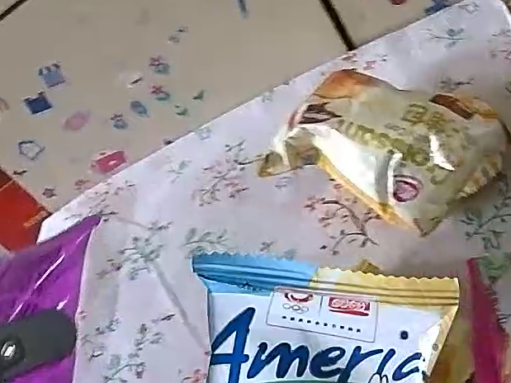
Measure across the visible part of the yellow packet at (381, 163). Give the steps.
Real size ≈ 5.4 cm
Opposite edges: (367, 203), (408, 91)
Size in the image = √((408 − 367)² + (203 − 91)²) = 119 px
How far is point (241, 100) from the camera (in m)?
0.415
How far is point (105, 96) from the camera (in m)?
0.396
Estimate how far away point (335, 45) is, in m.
0.392
